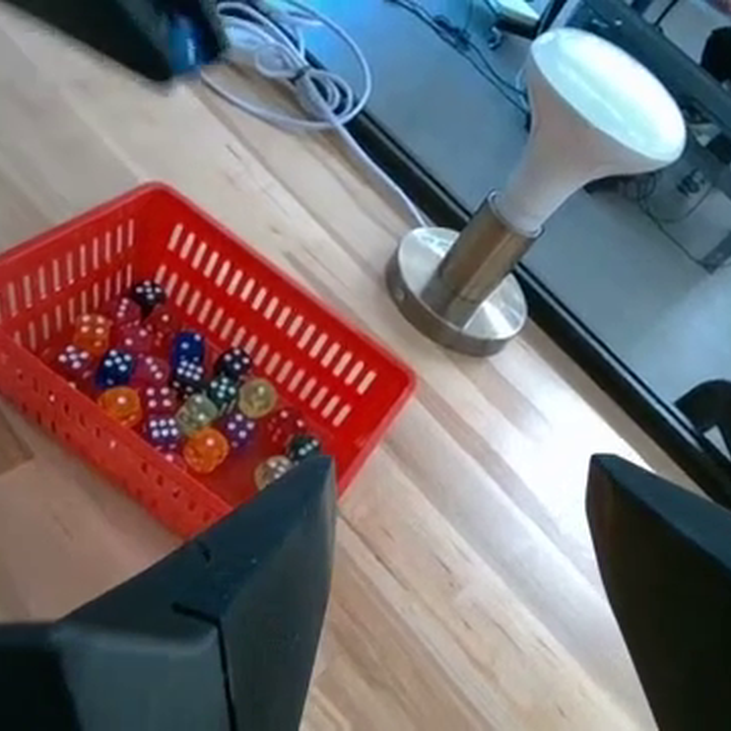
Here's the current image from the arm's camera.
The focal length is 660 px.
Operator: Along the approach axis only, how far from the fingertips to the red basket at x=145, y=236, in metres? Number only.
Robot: 0.211
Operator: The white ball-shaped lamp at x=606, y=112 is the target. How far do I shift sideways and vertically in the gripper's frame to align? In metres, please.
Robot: right 0.085, up 0.058
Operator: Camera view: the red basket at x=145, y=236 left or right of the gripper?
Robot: left
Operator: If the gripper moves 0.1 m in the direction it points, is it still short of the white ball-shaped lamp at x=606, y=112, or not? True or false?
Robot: True
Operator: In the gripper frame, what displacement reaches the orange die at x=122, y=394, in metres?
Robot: left 0.131, down 0.052, forward 0.155
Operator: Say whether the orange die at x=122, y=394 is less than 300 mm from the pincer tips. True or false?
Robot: True
